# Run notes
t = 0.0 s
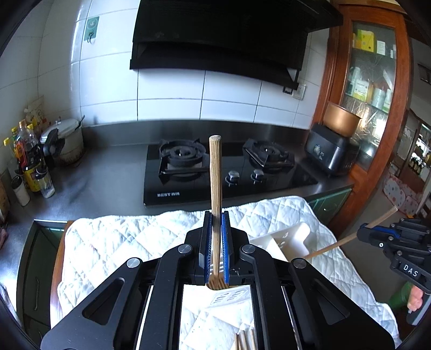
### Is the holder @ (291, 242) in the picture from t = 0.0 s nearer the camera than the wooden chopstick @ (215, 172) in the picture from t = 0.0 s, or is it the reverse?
The wooden chopstick is closer.

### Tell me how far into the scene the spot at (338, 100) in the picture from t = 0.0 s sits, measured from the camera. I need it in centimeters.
It's about 85.1 cm away.

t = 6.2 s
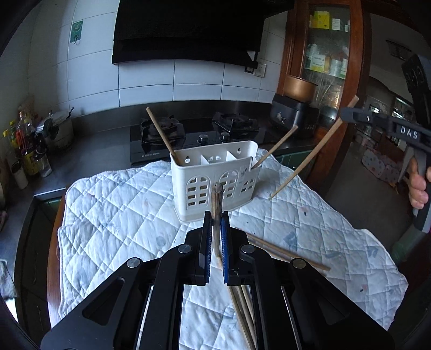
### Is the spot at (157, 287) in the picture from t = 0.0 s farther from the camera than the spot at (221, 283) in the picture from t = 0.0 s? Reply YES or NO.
NO

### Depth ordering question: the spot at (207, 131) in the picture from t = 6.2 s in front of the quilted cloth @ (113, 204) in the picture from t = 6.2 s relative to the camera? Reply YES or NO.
NO

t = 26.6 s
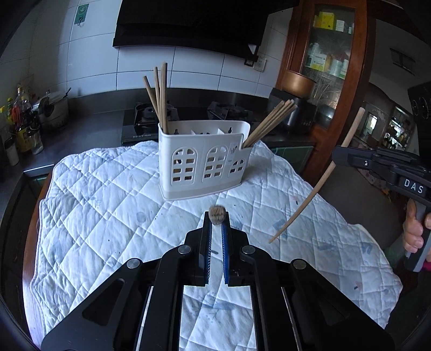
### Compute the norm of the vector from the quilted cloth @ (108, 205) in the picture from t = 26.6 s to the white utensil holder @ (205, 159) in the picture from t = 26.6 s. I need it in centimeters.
About 21.7 cm apart.

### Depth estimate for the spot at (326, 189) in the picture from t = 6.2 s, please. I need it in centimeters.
Roughly 118.8 cm from the viewpoint.

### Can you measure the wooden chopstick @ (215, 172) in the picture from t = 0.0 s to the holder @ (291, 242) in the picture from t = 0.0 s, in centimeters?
That's roughly 24.9 cm.

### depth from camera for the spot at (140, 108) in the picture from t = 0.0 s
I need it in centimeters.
About 72.0 cm.

